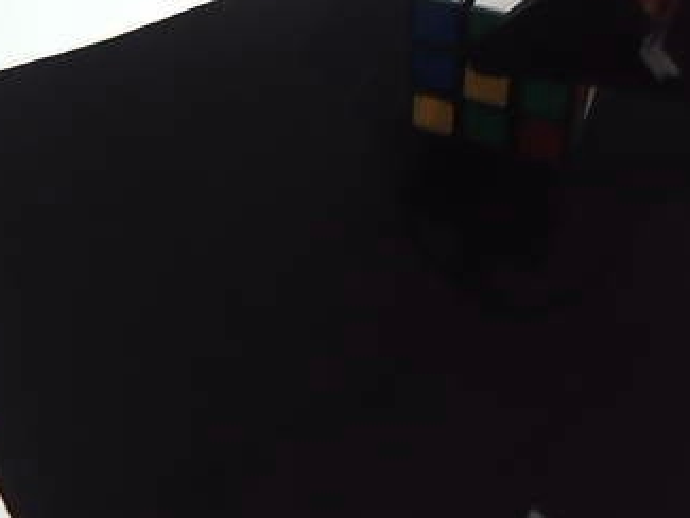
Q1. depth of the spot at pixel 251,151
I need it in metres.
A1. 0.363 m.

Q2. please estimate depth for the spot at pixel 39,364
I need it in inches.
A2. 12.3 in.

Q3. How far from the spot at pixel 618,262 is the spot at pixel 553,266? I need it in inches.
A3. 1.0 in.

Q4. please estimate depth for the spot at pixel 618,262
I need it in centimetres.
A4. 35.8 cm.

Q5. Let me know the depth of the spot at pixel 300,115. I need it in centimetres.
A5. 37.4 cm.

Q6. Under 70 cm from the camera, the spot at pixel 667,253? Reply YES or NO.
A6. YES.

